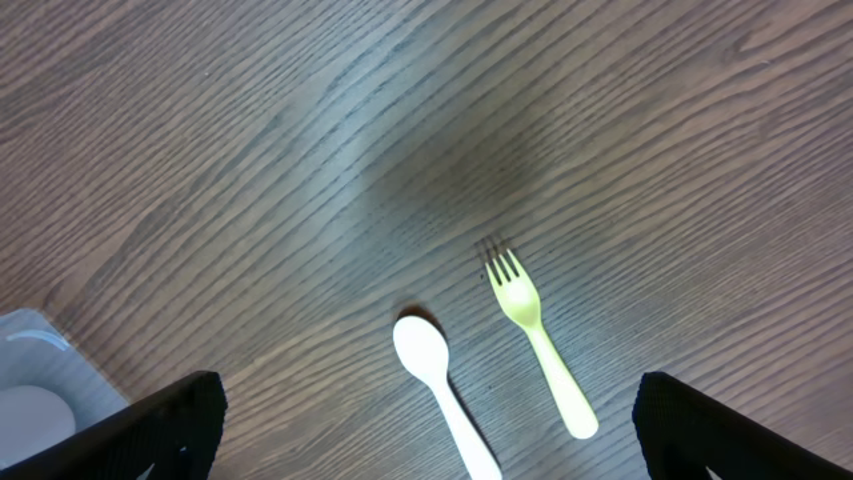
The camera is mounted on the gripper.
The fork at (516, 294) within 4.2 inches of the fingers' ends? nope
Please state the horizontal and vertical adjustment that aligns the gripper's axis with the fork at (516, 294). 2.3 inches right / 3.1 inches down
